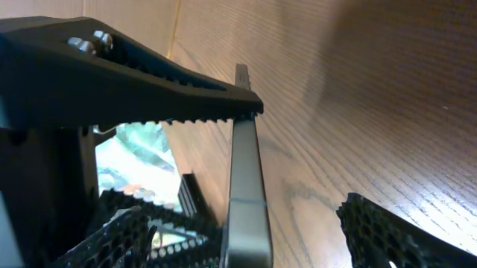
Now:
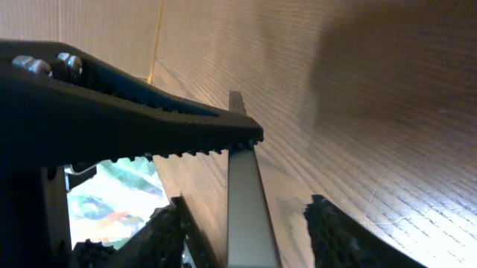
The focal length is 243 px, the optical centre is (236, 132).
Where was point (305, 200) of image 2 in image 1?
[308, 184]
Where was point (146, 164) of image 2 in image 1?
[160, 141]
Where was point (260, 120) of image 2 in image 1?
[271, 106]
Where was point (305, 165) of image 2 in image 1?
[311, 151]
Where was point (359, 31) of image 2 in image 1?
[374, 23]
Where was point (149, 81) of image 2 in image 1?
[168, 58]
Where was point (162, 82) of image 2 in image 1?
[179, 62]
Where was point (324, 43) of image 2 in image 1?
[339, 33]
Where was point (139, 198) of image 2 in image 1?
[152, 173]
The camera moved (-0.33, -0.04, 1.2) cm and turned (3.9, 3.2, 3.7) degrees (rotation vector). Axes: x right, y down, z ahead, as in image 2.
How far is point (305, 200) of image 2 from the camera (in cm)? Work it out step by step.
Same point in image 1: (308, 184)
Lens distortion: small
Corrected for the turn = (308, 184) rotated by (-3.9, -3.2, -3.7) degrees = (298, 196)
Shift in x = 298 - 305 = -7 px, too small to triangulate
Depth ≈ 21.1 cm
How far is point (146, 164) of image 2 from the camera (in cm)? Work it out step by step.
Same point in image 1: (160, 141)
Lens distortion: small
Corrected for the turn = (160, 141) rotated by (-3.9, -3.2, -3.7) degrees = (146, 163)
Shift in y = 163 - 164 = -1 px, too small to triangulate
Depth ≈ 83.0 cm
